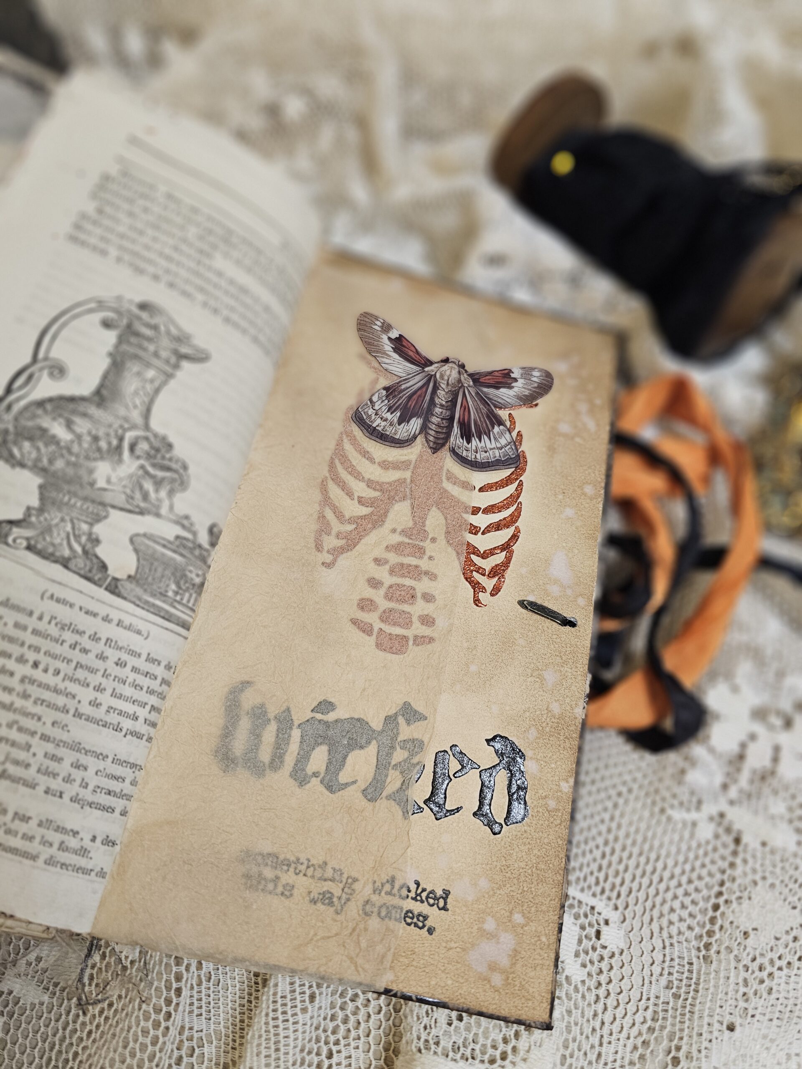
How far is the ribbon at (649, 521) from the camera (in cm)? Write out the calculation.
Edges: (682, 375), (644, 730)
Physical span ≈ 9.3 cm
Span in pixels = √((682 - 644)² + (730 - 375)²) = 357 px
Focal length ≈ 710 px
Depth = focal length · physical span / span in pixels = 710 · 9.3 / 357 = 18.5 cm
